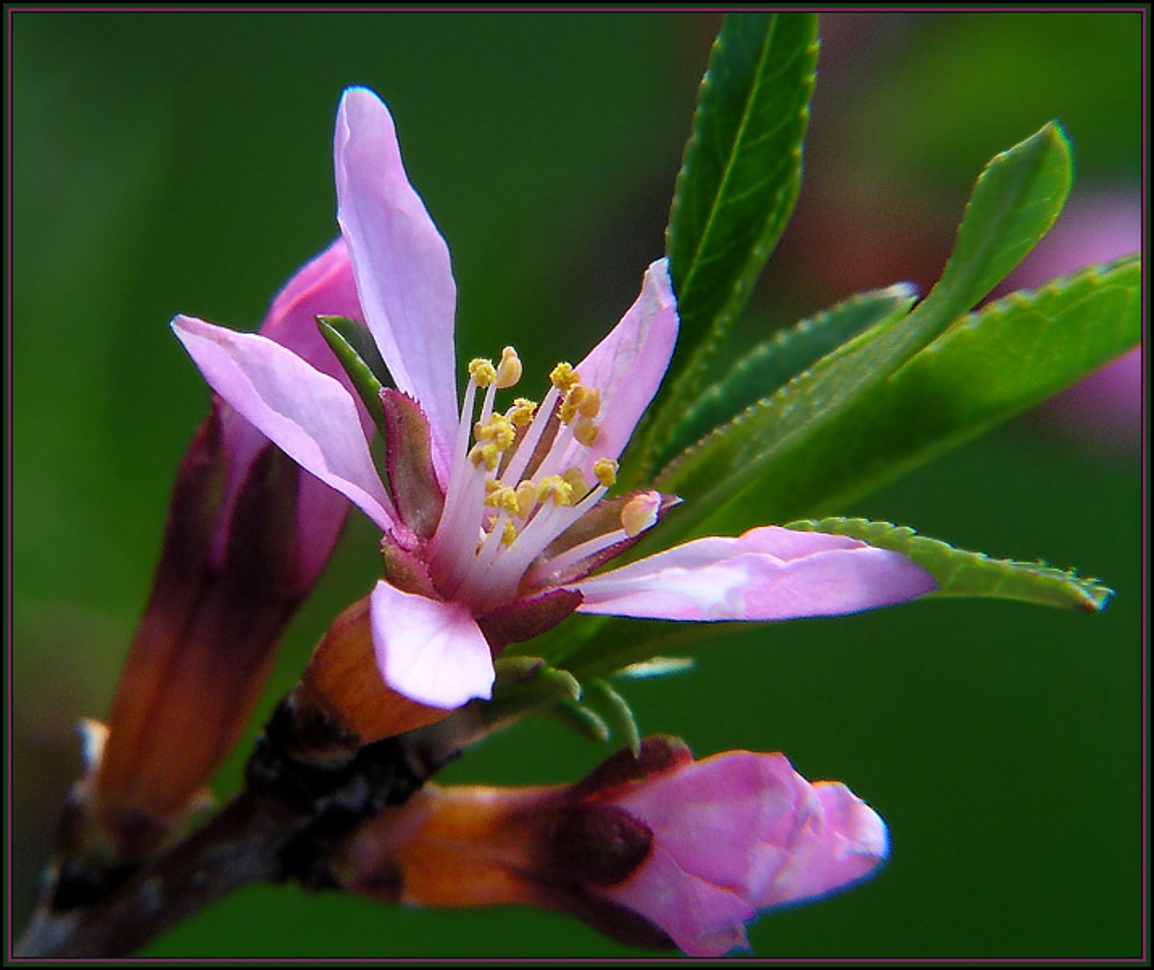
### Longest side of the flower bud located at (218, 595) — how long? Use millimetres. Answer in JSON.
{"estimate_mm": 22}

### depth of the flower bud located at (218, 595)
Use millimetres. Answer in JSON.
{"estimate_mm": 69}

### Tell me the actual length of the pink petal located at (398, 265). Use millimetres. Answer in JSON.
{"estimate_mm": 13}

